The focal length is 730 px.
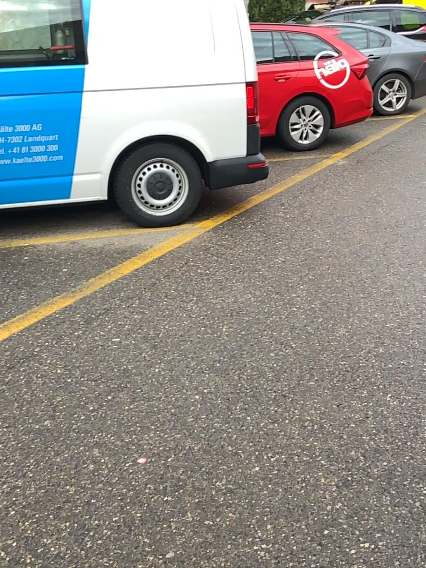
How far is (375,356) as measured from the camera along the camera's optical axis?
342 cm

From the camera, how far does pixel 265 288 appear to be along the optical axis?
4.28 metres

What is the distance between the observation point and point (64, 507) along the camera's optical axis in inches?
95.6

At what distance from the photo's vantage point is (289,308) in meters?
3.98

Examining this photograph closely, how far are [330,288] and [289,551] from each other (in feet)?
7.34

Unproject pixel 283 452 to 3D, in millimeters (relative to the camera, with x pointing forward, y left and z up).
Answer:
(2698, -257, -619)

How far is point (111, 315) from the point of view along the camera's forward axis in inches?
155

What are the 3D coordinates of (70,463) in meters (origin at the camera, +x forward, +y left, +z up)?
(2.67, 0.51, -0.65)

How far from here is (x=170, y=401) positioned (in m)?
3.07

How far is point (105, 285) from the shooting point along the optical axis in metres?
4.39

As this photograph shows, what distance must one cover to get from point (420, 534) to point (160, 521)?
2.66 feet

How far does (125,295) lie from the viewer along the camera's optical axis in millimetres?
4232

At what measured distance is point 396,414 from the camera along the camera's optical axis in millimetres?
2924

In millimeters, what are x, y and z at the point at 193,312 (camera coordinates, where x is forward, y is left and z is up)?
(3963, 103, -153)
